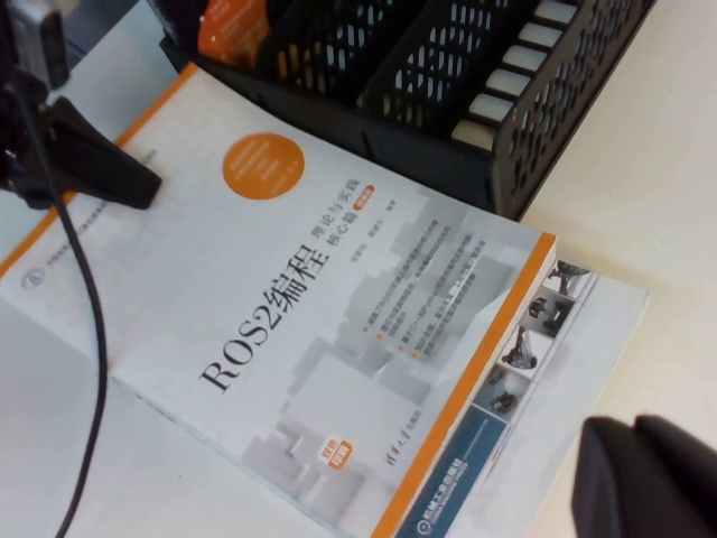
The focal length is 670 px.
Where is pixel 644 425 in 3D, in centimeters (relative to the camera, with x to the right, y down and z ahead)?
(4.4, 2.1, 10.2)

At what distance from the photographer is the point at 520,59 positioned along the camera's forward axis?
491 mm

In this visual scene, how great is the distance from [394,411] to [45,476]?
23.4 centimetres

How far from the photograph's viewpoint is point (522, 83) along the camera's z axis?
0.480 m

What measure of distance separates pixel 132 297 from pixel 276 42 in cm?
20.6

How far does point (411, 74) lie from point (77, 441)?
0.315m

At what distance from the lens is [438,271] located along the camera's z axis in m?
0.368

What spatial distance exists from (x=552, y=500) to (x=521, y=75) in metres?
0.295

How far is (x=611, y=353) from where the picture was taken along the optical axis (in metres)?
0.349

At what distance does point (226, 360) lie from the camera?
37.2cm

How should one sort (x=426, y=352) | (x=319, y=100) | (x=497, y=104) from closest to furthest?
(x=426, y=352) → (x=319, y=100) → (x=497, y=104)

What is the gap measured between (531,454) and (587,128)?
231 millimetres

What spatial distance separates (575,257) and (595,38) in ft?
0.436

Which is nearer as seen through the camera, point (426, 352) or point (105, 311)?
point (426, 352)

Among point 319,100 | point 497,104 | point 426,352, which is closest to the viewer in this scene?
point 426,352

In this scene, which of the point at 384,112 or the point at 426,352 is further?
the point at 384,112

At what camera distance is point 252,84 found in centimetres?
42.4

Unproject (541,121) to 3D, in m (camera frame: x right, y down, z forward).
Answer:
(0.109, -0.096, 0.391)

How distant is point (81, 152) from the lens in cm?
36.7

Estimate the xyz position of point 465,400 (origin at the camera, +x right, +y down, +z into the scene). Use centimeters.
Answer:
(5.6, 5.6, 33.2)

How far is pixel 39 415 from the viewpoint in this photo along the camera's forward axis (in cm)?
44.3

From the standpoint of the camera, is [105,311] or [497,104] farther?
[497,104]

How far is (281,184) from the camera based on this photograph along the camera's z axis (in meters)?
0.419
